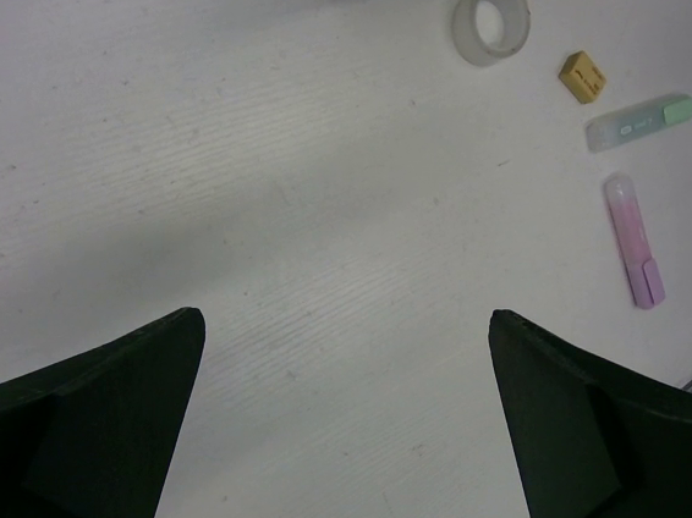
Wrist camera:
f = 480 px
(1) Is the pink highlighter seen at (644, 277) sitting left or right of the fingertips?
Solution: Right
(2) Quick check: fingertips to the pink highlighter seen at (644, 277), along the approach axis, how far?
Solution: 6.3 inches
